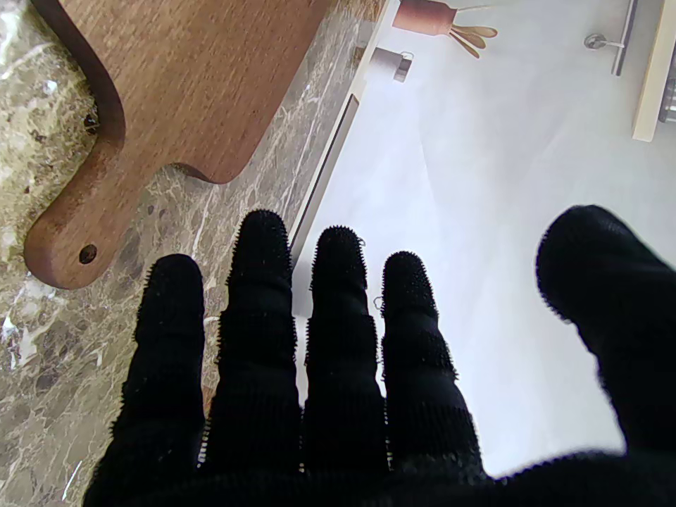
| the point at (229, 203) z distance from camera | 34 centimeters |
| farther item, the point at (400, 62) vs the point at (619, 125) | The point at (400, 62) |
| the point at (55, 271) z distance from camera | 18 centimeters |
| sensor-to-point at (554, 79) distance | 61 centimeters |
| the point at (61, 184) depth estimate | 18 centimeters |
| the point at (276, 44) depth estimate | 29 centimeters |
